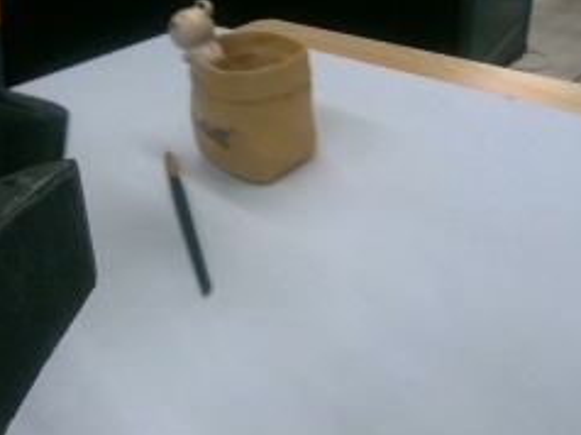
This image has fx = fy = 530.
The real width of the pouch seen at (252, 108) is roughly 0.075m.
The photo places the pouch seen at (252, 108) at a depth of 0.310m.
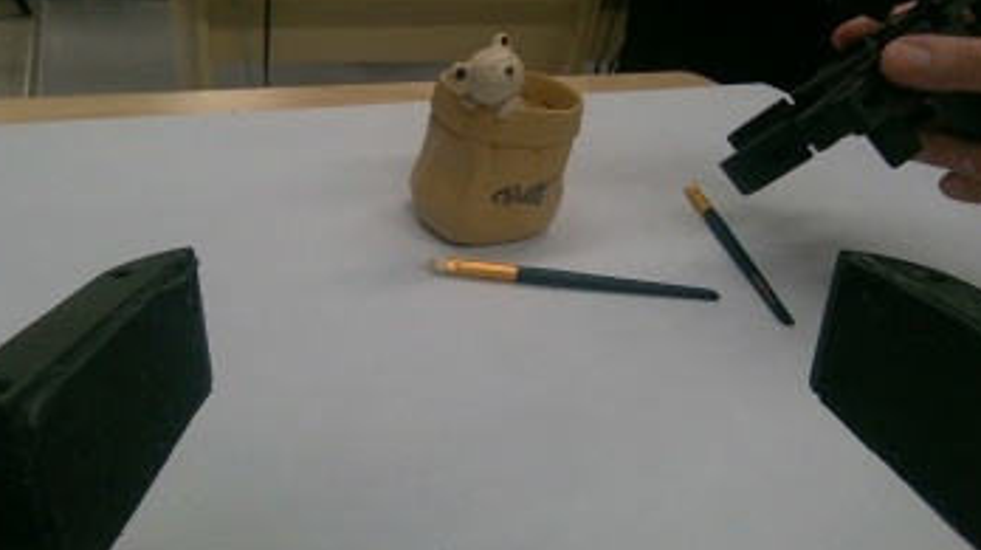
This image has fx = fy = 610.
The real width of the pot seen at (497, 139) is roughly 0.075m.
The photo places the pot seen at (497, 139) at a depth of 0.294m.
